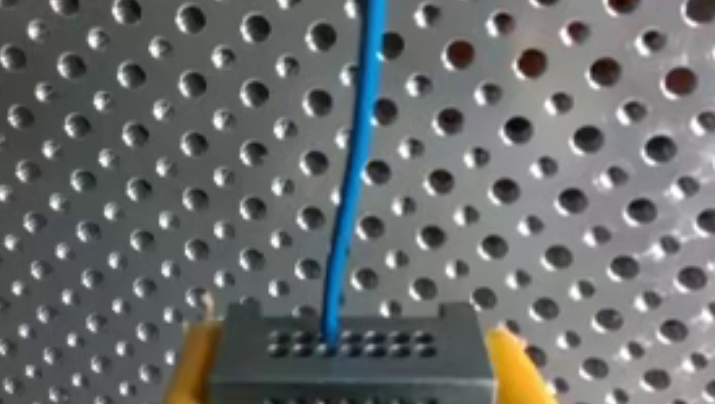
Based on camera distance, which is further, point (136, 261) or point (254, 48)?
point (136, 261)

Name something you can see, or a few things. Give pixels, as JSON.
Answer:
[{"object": "blue cable", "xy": [361, 142]}, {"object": "dark grey connector", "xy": [350, 381]}]

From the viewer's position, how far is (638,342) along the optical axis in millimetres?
260

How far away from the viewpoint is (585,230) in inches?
9.66

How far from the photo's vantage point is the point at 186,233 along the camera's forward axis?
0.272 metres

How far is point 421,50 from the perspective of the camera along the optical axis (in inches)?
9.03

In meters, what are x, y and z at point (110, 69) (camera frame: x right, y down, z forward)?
(-0.078, -0.042, 0.249)

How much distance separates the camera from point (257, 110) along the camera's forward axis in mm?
246

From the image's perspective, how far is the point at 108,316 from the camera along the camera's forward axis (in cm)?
29.5

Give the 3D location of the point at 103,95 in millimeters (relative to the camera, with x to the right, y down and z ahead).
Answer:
(-83, -35, 256)

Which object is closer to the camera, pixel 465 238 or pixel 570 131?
pixel 570 131

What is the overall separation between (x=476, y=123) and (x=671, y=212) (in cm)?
6.4

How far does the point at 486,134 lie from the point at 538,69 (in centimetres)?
2.4

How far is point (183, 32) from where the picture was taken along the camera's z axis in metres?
0.239

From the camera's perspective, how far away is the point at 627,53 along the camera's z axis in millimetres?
220

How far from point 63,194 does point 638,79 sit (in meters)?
0.190

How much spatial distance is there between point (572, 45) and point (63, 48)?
0.154 m

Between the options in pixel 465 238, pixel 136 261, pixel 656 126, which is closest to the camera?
pixel 656 126
